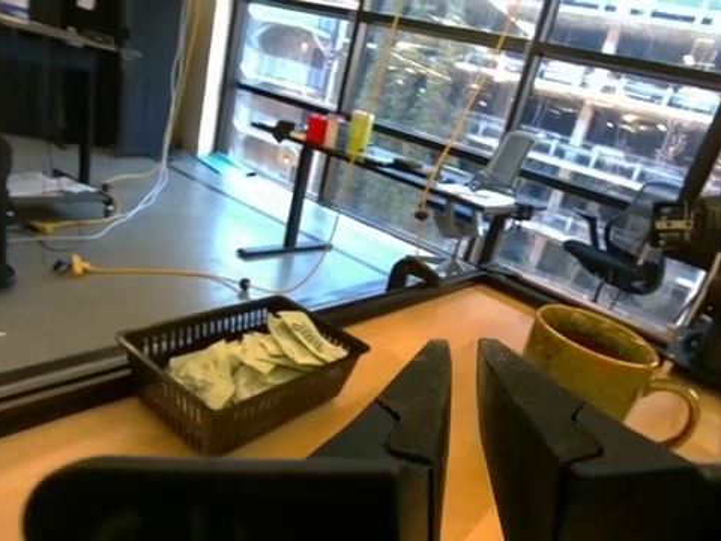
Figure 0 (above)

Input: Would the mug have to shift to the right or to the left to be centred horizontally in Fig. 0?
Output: left
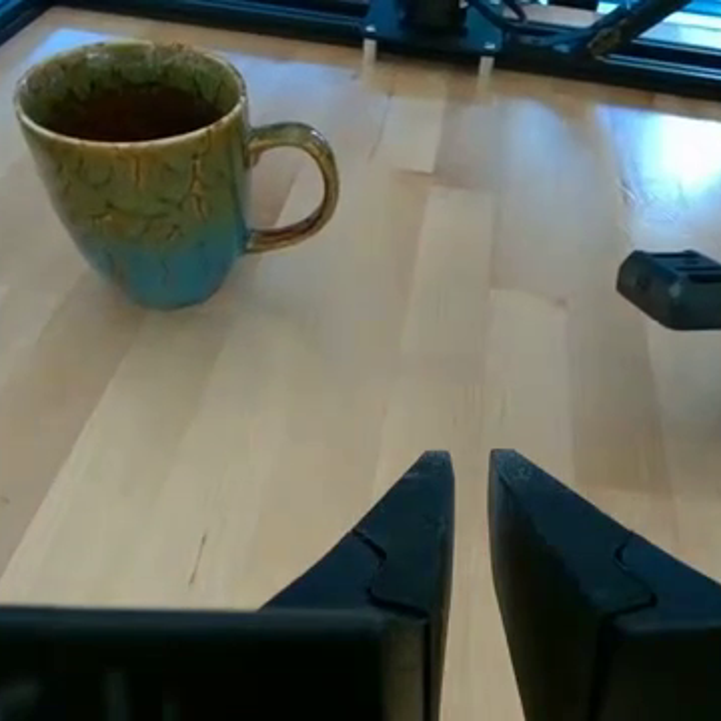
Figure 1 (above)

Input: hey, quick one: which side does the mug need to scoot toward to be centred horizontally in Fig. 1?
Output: right
